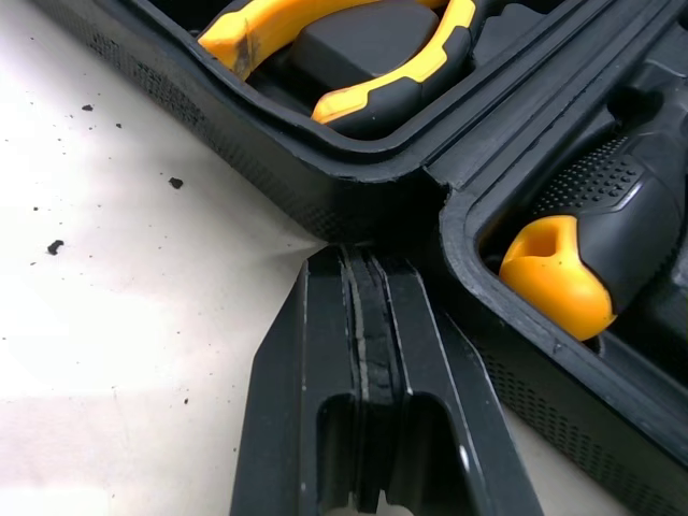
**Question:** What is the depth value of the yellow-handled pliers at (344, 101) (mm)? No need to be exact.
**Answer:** 89 millimeters

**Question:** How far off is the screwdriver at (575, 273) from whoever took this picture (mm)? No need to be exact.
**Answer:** 74 millimeters

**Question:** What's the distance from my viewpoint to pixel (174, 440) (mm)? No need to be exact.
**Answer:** 80 millimeters

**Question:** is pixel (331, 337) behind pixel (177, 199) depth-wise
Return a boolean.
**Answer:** false

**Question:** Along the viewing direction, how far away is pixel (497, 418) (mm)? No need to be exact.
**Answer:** 55 millimeters

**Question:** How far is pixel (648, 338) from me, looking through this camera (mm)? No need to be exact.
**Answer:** 89 millimeters

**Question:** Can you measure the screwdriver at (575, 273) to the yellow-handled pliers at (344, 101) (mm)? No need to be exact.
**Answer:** 56 millimeters

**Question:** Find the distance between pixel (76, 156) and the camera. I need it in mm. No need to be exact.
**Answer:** 109 millimeters

